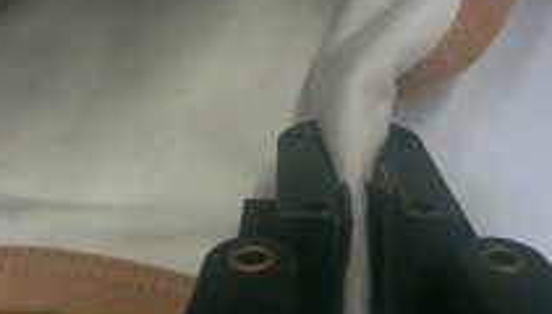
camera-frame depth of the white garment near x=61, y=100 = 0.12 m
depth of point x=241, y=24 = 0.12 m
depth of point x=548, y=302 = 0.06 m
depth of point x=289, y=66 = 0.11 m
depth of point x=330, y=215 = 0.08 m
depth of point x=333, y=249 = 0.08 m
